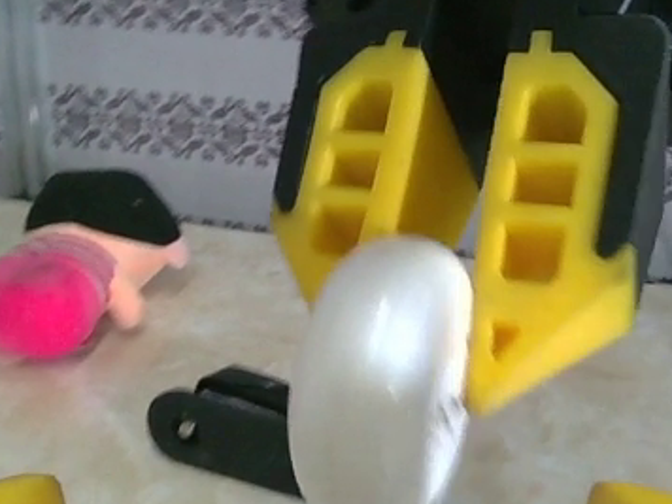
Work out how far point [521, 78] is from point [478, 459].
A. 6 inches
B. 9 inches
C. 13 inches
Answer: C
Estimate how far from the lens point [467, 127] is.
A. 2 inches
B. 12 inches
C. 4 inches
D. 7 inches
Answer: D
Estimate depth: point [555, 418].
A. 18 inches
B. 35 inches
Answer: A
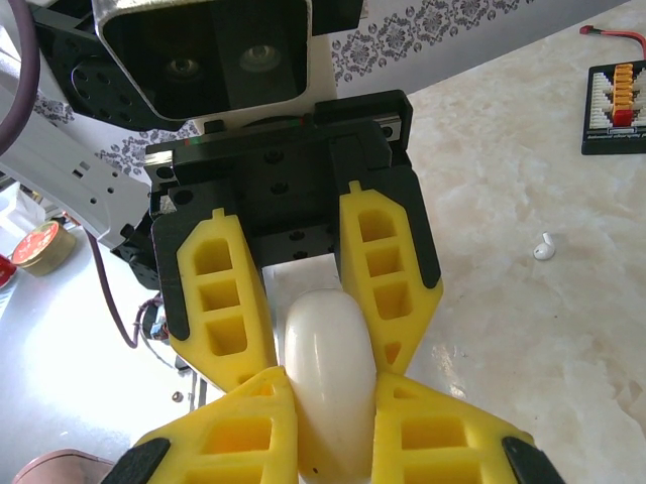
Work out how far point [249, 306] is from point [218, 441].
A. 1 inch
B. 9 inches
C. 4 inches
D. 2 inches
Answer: D
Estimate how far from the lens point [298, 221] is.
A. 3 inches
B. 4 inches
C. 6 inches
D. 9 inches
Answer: C
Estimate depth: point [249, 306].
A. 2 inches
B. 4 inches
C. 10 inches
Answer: B
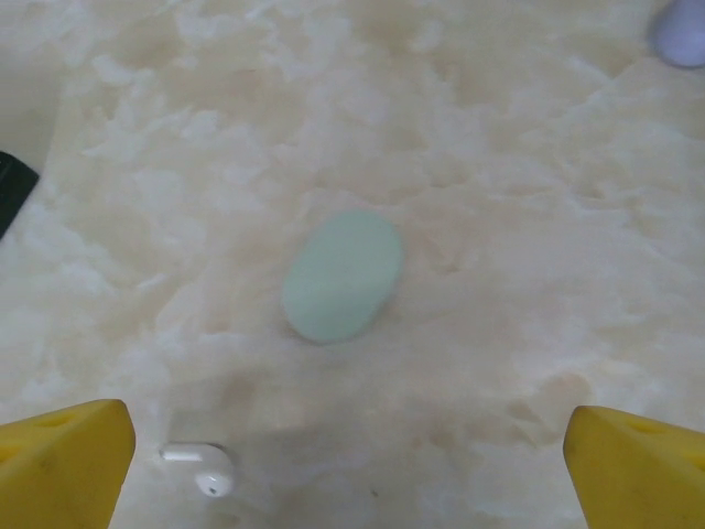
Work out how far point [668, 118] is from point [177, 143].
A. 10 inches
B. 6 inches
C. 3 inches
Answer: A
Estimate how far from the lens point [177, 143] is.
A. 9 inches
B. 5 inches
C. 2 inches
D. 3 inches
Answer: A
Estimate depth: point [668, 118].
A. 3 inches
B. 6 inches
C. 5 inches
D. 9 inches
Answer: D
